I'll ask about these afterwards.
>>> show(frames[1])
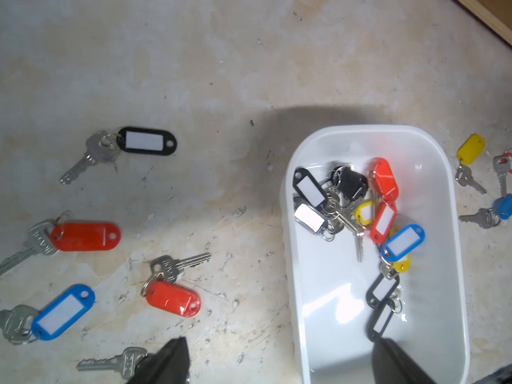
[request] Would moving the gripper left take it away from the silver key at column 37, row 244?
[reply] no
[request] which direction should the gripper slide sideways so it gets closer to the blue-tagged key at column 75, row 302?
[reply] left
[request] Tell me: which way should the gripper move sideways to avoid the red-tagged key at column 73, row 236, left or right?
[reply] right
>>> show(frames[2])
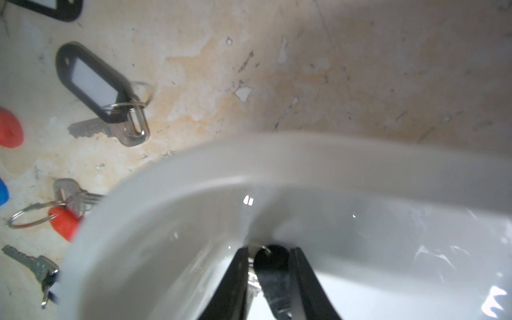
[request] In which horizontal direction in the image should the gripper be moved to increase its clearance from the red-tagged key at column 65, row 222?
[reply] right
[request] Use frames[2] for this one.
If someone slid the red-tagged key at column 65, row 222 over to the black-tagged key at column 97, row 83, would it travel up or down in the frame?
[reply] up
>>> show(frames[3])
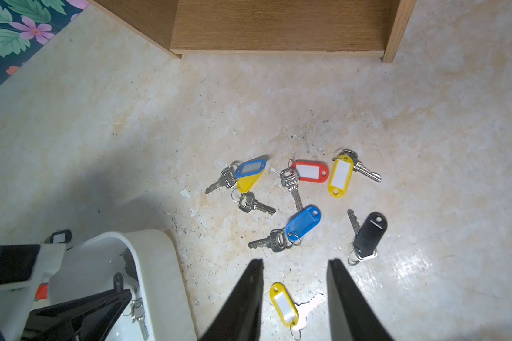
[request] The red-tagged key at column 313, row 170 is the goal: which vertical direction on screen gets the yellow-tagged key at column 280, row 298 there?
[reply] up
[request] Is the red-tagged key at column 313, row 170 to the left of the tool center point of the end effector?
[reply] no
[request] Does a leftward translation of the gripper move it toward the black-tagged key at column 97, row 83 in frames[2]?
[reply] yes
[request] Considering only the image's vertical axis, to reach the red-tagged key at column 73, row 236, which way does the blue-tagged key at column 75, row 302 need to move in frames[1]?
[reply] up
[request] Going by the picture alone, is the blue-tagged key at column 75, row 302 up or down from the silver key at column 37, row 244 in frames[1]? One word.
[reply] down
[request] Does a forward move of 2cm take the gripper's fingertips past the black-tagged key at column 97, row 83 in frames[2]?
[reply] no
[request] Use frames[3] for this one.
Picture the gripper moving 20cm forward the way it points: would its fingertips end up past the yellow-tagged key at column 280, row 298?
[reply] yes
